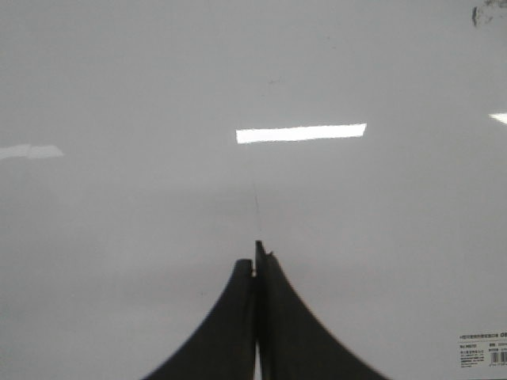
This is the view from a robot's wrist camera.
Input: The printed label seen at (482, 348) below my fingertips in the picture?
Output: yes
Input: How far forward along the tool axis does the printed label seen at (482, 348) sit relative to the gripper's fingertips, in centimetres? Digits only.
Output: 13.0
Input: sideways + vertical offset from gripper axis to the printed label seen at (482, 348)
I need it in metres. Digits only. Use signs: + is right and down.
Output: (+0.166, +0.146)
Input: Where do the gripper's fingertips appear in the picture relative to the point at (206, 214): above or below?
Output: below
